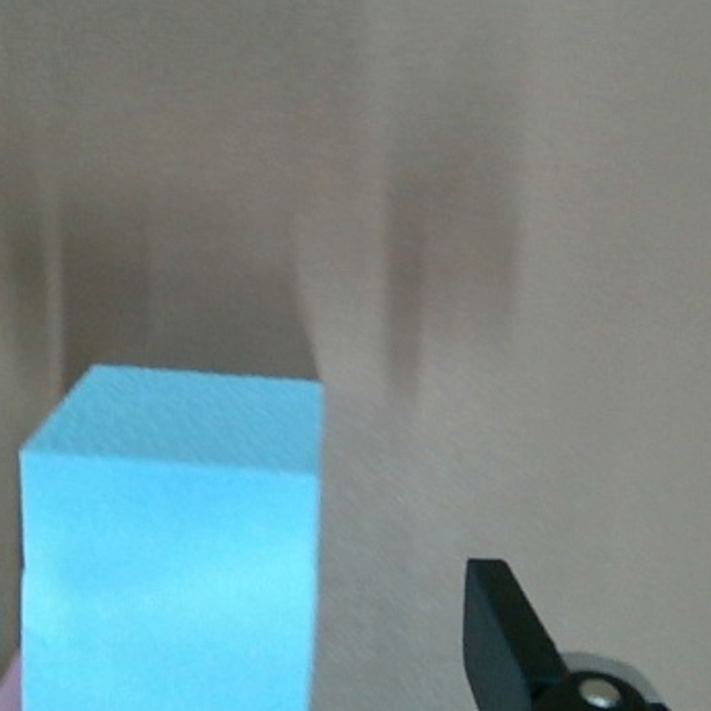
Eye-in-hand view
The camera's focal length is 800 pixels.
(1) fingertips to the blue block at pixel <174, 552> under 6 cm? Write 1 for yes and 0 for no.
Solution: 1
